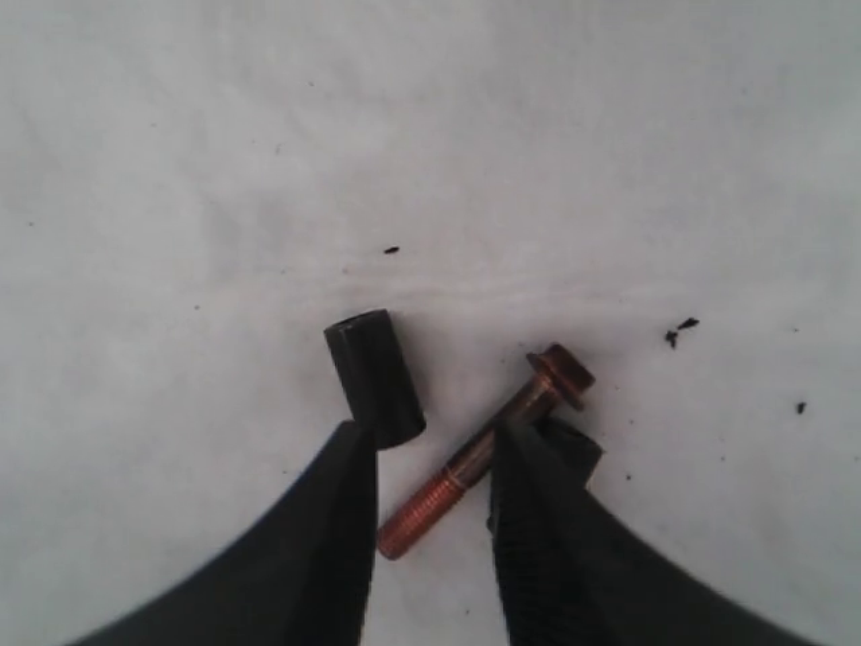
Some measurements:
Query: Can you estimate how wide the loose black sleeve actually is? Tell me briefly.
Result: About 0.017 m, judging by the image.
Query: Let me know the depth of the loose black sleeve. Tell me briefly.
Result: Roughly 0.160 m.
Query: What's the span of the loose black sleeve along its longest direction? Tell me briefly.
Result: Estimated 0.033 m.
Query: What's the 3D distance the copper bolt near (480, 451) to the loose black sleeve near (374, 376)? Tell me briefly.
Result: Just about 0.035 m.
